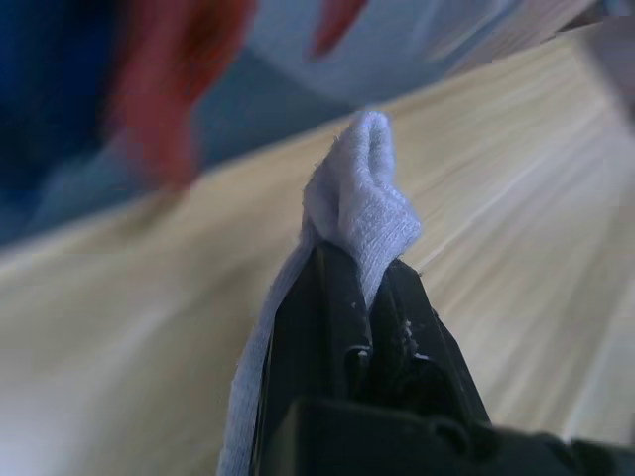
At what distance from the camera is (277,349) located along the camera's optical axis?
63 millimetres

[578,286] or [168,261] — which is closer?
[168,261]

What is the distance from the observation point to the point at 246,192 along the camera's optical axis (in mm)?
206

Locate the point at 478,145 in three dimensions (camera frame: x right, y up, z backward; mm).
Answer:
(127, 71, -297)

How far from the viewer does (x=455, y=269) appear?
0.24 m

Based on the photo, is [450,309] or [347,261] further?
[450,309]

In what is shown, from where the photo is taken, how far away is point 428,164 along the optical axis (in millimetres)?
267

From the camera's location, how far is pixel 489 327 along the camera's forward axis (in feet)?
0.77

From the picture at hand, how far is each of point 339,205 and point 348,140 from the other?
0.059 ft

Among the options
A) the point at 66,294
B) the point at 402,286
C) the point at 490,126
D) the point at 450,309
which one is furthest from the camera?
the point at 490,126

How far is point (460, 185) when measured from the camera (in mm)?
272

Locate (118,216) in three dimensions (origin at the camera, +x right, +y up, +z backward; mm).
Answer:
(-89, 10, -180)

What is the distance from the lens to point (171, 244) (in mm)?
182

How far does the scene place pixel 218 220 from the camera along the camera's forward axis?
194mm

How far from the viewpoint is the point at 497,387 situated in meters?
0.22

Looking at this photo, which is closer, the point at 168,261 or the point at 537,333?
the point at 168,261

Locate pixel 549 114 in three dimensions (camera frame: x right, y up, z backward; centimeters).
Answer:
(22.0, 11.4, -35.7)

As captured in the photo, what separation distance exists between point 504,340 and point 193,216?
0.632 ft

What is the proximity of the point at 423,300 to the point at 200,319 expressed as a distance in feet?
0.42

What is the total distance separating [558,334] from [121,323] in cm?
25.8

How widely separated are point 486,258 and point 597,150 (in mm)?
228

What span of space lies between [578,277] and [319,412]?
30.8 cm

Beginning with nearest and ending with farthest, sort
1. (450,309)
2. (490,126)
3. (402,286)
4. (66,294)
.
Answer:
(402,286)
(66,294)
(450,309)
(490,126)
